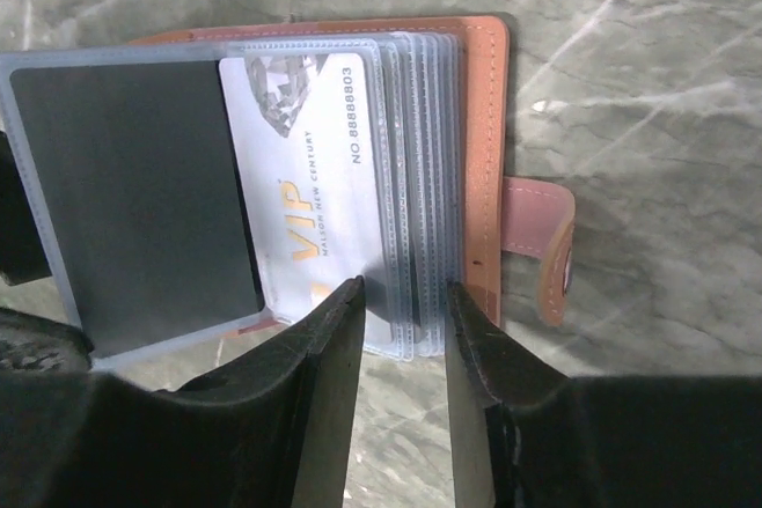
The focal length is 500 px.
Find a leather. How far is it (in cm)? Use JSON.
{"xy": [480, 30], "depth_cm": 12.6}
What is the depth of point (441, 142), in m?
0.132
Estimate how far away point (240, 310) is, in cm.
17.1
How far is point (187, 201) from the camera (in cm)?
15.3
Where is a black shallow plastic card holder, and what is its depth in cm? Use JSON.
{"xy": [115, 111], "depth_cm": 13.6}
